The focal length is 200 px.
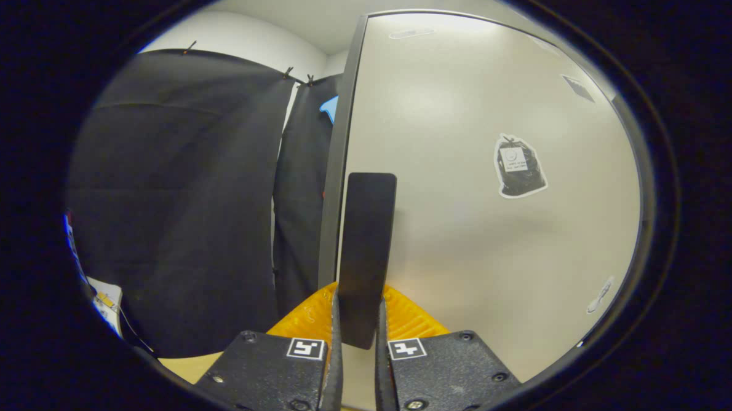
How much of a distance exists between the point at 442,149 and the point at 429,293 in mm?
125

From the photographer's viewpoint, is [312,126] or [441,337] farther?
[312,126]

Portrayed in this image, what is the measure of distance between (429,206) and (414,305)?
0.256 ft

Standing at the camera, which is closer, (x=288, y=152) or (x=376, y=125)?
(x=376, y=125)

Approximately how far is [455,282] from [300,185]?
85.9 cm

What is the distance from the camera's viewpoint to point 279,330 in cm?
6.9

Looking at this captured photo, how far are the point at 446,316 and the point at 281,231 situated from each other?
0.91 metres

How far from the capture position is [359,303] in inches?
4.32

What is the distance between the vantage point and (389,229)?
0.11 meters

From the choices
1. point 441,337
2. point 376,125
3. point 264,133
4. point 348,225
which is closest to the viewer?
point 441,337

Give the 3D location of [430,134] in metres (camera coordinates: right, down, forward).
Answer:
(0.051, -0.064, 0.140)

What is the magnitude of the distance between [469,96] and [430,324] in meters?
0.19

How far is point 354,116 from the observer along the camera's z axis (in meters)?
0.17

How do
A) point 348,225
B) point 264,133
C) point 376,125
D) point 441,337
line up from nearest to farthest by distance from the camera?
point 441,337 → point 348,225 → point 376,125 → point 264,133

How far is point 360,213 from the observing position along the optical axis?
0.376ft

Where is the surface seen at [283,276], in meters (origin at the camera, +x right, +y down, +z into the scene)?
(-0.412, 0.408, 0.871)

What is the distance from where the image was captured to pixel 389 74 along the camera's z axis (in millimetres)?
158

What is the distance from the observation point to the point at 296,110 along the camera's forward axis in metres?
0.98

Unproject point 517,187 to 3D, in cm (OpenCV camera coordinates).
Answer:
(10.8, -1.6, 11.0)

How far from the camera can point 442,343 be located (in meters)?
0.06

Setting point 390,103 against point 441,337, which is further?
point 390,103

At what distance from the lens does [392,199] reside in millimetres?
109

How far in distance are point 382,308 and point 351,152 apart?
141 millimetres
